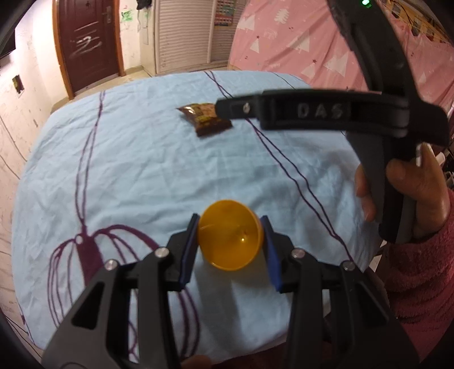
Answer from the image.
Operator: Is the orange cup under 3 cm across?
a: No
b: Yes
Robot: a
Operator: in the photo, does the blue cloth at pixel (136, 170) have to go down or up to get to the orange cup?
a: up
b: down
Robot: b
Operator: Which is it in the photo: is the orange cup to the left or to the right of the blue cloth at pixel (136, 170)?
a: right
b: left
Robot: a
